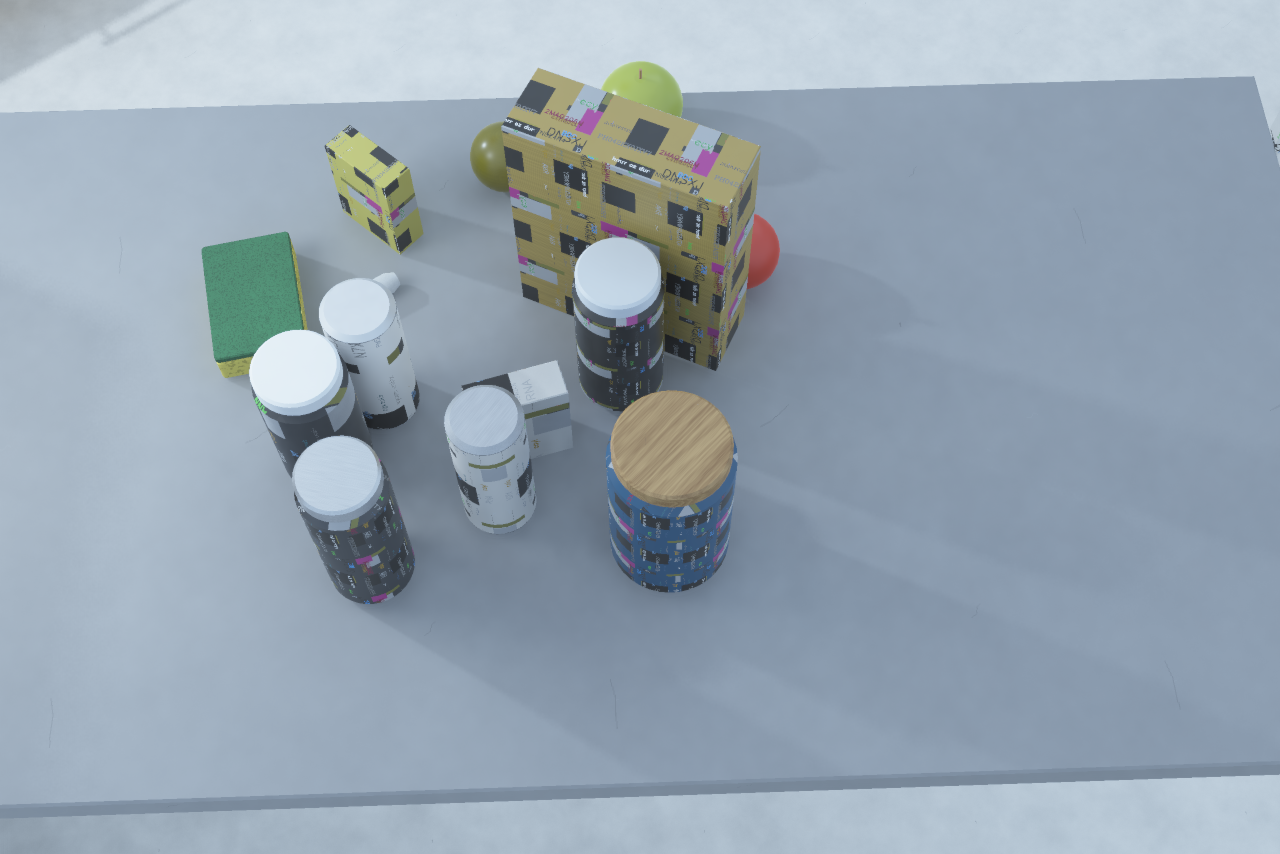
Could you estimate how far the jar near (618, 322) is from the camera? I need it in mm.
1068 mm

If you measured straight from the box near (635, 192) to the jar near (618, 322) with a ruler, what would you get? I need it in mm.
90 mm

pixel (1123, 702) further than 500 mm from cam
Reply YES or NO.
YES

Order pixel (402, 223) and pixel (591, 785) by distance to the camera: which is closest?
Pixel (591, 785)

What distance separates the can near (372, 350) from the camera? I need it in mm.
1072 mm

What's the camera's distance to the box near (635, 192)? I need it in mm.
1042 mm

